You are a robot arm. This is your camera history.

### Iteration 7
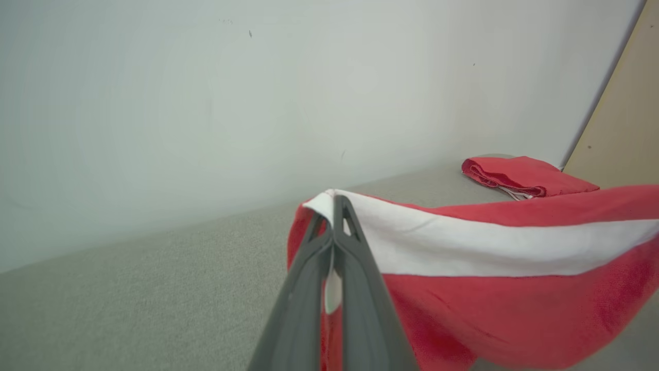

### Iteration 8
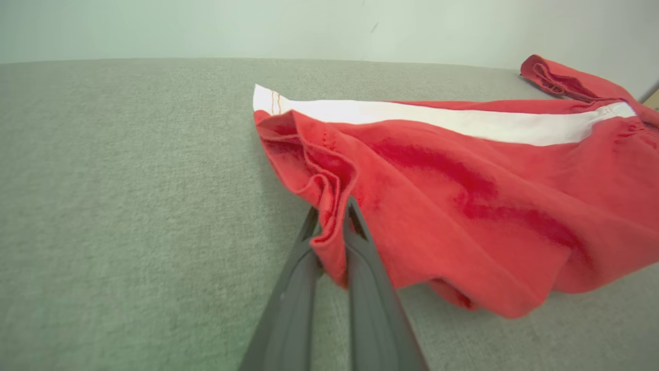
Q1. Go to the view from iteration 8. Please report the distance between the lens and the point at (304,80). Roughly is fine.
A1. About 25 centimetres

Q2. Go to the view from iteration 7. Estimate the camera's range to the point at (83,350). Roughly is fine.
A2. About 20 centimetres

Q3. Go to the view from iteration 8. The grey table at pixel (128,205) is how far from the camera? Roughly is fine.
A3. About 13 centimetres

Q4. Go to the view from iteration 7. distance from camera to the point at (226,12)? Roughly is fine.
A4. About 37 centimetres

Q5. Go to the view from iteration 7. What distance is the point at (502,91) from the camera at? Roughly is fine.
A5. About 74 centimetres

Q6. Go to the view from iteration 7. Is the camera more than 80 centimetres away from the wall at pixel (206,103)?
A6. No

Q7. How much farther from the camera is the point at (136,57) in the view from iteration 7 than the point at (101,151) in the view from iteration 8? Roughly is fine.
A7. 20 centimetres

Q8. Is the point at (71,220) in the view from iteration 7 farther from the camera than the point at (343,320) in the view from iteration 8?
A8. Yes

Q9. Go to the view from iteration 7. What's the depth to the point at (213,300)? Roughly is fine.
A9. About 24 centimetres

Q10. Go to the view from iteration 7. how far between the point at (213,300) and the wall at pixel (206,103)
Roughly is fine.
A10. About 31 centimetres

